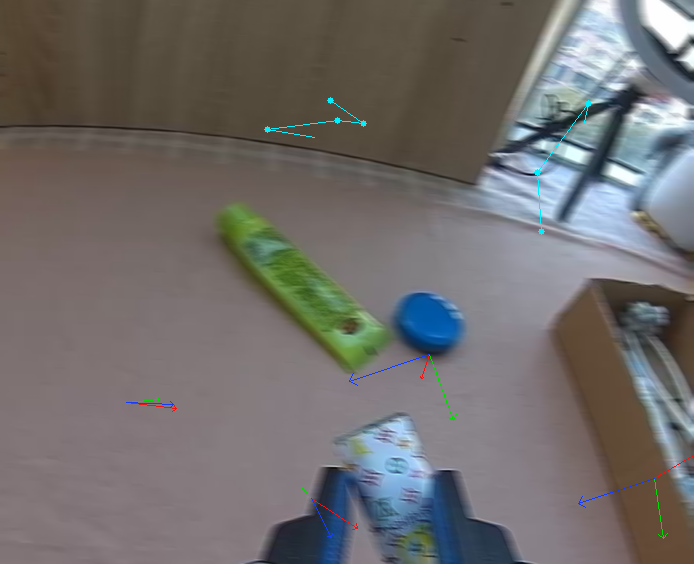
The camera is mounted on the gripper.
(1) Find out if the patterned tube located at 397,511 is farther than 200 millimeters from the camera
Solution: Nope.
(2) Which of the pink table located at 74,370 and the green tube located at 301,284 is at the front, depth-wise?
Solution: The pink table.
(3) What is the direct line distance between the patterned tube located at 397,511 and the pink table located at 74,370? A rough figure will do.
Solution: Approx. 234 millimeters.
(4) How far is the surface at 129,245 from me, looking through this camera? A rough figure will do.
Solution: Approx. 338 millimeters.
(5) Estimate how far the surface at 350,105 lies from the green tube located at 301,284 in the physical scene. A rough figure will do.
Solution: Approx. 215 millimeters.
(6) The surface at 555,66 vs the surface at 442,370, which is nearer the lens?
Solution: The surface at 442,370.
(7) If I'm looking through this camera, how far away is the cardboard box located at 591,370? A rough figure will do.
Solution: Approx. 339 millimeters.
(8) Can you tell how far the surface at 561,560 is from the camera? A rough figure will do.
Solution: Approx. 250 millimeters.
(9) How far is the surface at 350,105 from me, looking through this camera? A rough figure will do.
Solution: Approx. 456 millimeters.
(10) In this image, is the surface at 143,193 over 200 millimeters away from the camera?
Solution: Yep.
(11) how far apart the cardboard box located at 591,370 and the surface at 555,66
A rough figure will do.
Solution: Approx. 433 millimeters.
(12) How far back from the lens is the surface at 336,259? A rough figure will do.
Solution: Approx. 381 millimeters.
